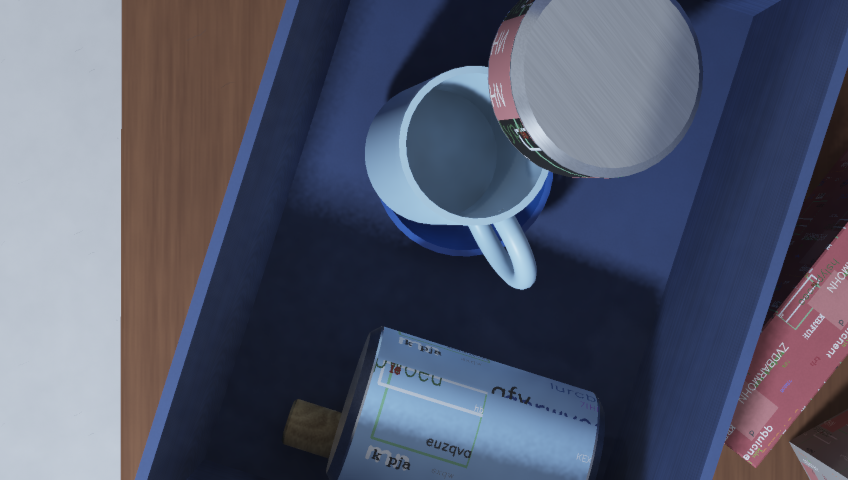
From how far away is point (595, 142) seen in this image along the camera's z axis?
50.5 cm

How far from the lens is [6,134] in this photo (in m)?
1.226

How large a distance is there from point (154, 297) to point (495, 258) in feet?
0.570

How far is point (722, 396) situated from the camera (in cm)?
46.4

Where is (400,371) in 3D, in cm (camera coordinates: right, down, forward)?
(-1.0, 5.6, 54.0)

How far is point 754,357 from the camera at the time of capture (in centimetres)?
54.0

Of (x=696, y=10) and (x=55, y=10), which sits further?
(x=55, y=10)

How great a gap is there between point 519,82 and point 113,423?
33.34 inches

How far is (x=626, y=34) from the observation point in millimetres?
507

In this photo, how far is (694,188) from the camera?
0.623 metres

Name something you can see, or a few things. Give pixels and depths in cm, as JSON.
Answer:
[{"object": "mug", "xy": [456, 167], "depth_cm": 60.3}]

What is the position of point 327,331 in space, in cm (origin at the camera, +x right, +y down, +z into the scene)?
(-4.8, 4.5, 62.5)

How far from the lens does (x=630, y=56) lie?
1.665 feet

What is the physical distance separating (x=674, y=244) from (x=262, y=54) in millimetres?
225

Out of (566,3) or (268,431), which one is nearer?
(566,3)

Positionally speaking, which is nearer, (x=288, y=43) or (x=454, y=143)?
(x=288, y=43)

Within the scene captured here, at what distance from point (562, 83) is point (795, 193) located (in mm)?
101

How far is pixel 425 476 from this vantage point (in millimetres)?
537
